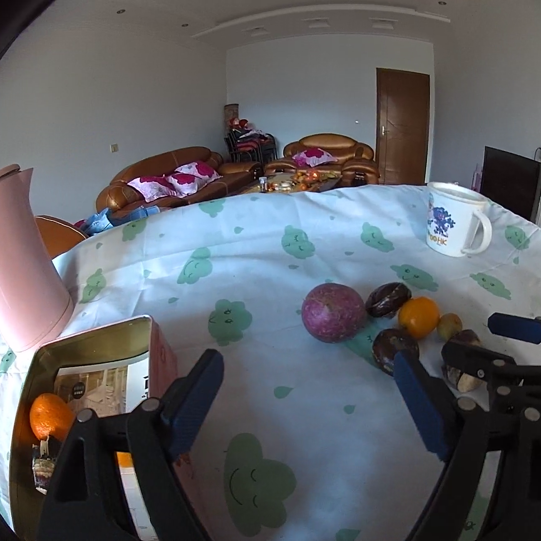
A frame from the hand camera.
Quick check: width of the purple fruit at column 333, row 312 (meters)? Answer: Close to 0.049 m.
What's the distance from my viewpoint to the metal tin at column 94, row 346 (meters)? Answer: That's 0.166 m.
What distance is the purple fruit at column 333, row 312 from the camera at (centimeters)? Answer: Around 18.8 cm.
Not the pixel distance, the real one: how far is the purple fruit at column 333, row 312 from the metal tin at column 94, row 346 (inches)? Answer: Looks like 8.6 in.
